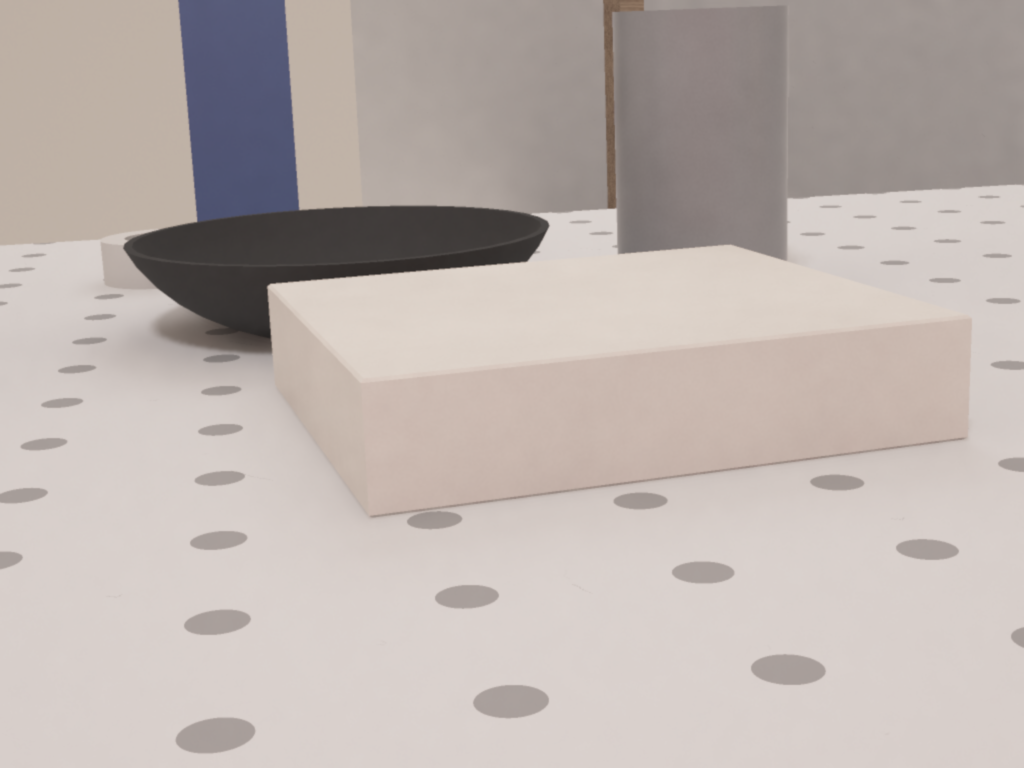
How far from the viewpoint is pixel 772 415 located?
14.14 inches

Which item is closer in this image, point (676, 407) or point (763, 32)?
point (676, 407)

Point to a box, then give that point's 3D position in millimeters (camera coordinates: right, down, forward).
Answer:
[607,373], at (22, -2, 344)

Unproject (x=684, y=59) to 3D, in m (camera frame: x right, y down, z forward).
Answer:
(0.061, -0.115, 0.537)

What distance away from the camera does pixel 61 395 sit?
18.11 inches

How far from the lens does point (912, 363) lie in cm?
36.8

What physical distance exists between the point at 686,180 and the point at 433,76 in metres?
5.081

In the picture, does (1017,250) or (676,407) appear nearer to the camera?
(676,407)

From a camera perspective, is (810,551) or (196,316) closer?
(810,551)

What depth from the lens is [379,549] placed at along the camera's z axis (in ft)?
1.033

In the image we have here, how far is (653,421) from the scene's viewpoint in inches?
13.78

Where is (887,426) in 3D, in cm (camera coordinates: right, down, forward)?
(9.2, 1.0, 36.9)

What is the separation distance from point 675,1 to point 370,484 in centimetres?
437.7

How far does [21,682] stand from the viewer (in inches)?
10.10

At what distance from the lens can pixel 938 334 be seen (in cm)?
36.8

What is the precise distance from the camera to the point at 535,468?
0.344 m

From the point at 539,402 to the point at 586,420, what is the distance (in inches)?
0.49

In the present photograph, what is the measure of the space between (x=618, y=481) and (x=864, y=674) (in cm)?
11.1
